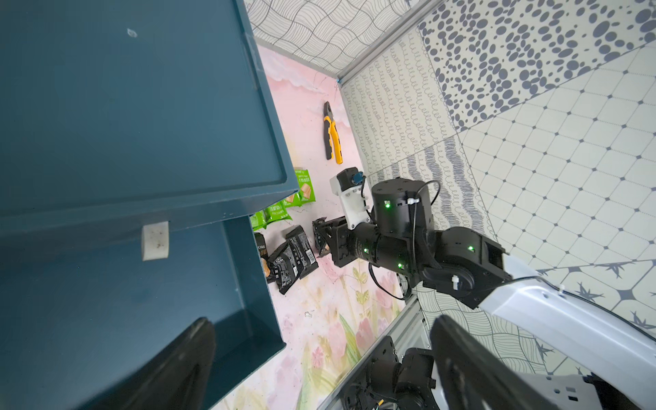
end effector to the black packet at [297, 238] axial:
0.302 metres
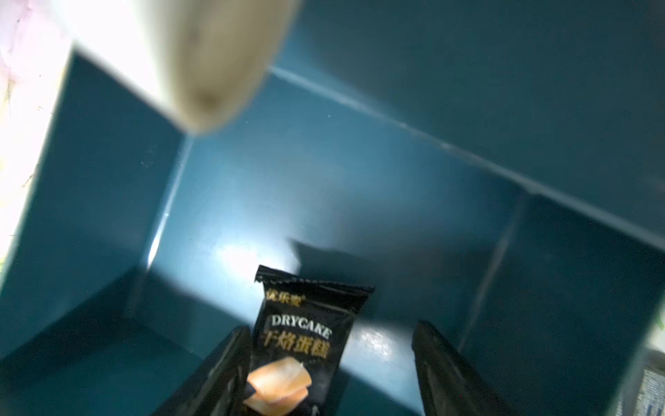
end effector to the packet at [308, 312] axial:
0.011 metres
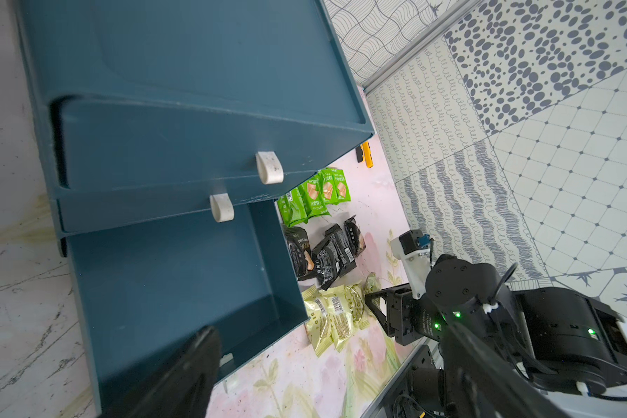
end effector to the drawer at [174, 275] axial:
0.134 metres
